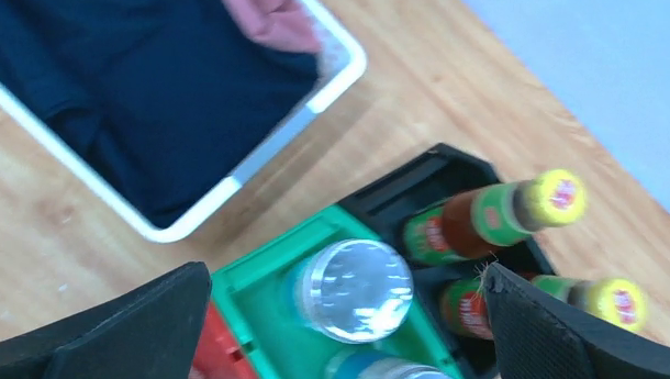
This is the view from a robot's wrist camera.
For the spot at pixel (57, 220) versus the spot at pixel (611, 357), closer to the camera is the spot at pixel (611, 357).
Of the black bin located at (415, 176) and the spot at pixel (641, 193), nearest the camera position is the black bin located at (415, 176).
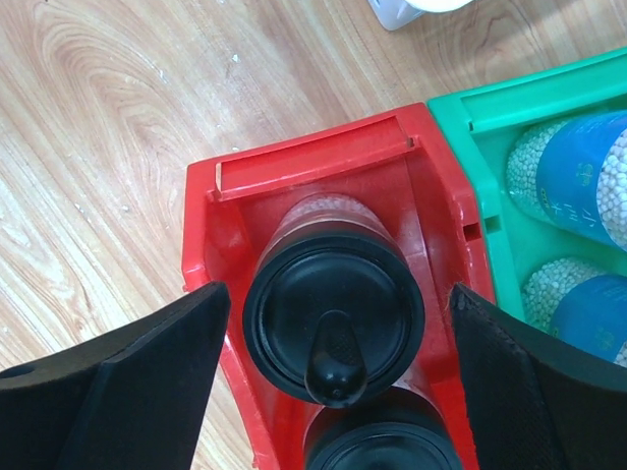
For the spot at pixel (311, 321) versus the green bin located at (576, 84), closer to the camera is the spot at pixel (311, 321).
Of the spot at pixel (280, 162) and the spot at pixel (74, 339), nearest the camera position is the spot at pixel (280, 162).
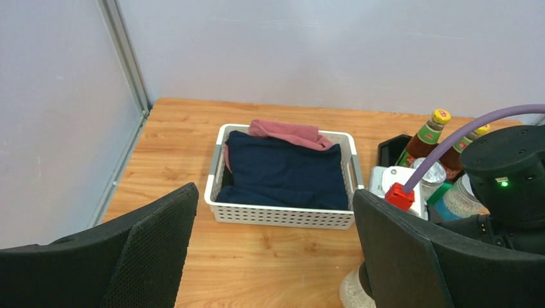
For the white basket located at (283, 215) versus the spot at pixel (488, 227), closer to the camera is the spot at pixel (488, 227).
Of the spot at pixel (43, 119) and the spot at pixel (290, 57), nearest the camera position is the spot at pixel (43, 119).
